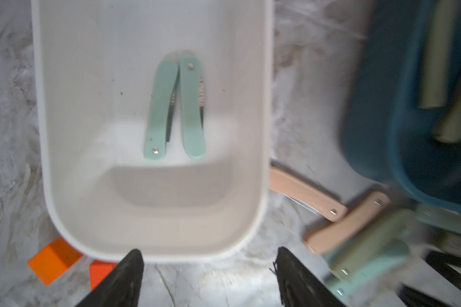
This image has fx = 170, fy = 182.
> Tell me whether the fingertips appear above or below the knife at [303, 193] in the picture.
Below.
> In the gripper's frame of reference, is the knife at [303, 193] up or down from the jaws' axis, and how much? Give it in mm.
Down 25 mm.
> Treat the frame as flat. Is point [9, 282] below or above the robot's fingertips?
Below.
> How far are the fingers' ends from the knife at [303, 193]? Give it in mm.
132 mm.
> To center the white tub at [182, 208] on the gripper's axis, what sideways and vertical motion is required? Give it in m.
Left 0.030 m, down 0.046 m.
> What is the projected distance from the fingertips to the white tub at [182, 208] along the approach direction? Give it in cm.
8.6 cm.
